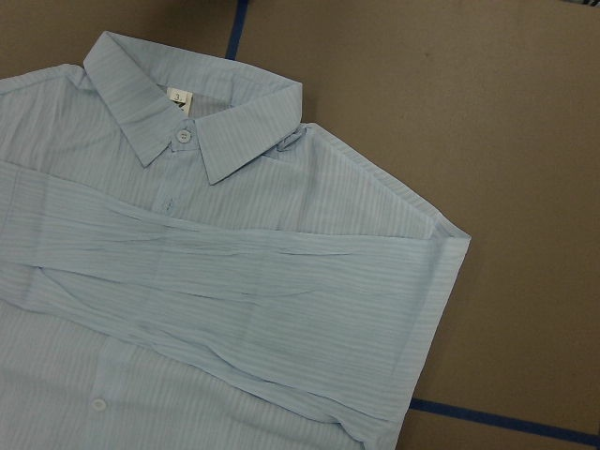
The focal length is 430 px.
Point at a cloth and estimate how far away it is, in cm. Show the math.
Location: (226, 241)
Endpoints: (233, 396), (234, 62)
Span in the image = √((234 - 233)² + (396 - 62)²) = 334 px
Actual span ≈ 30.7 cm
Depth = focal length × actual span / span in the image = 430 × 30.7 / 334 = 39.5 cm
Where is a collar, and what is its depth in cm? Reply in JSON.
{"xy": [126, 67], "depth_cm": 41.1}
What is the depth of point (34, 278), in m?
0.397
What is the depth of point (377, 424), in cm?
36.6
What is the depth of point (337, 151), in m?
0.405
